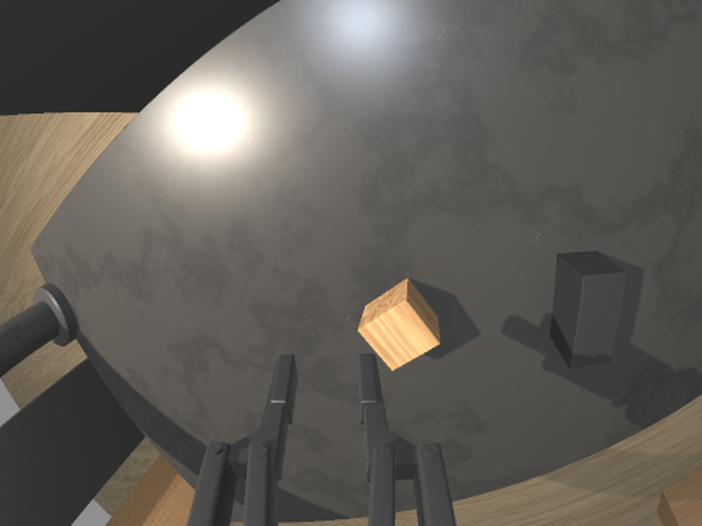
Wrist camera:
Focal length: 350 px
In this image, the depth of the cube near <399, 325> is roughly 0.233 metres.
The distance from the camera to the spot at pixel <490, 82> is 0.209 metres.
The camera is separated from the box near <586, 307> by 0.195 metres.
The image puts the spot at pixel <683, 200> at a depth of 0.198 metres.
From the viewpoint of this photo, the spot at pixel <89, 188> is 0.295 metres away.
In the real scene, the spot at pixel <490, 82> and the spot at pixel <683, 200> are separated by 0.197 metres, point to point.
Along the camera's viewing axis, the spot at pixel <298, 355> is 0.306 metres out.
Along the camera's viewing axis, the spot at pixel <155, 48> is 0.488 metres out.
